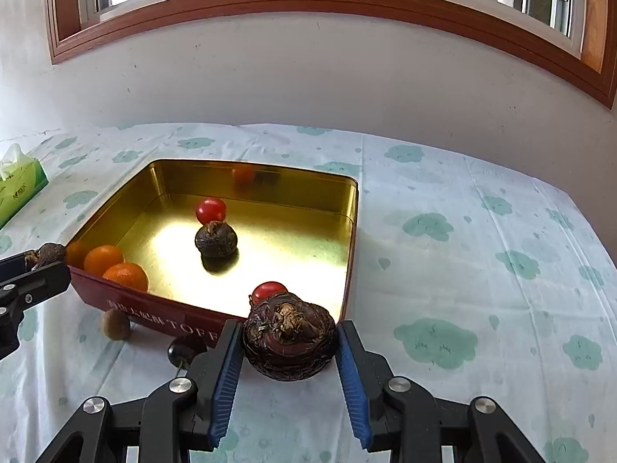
### ok so the dark fruit at pixel (291, 338) and the tomato at pixel (211, 209), which one is further away from the camera in this shot
1) the tomato
2) the dark fruit
1)

### Jaw opening for the dark fruit at pixel (291, 338)?
1) 0.074 m
2) 0.052 m
3) 0.036 m
4) 0.106 m
3)

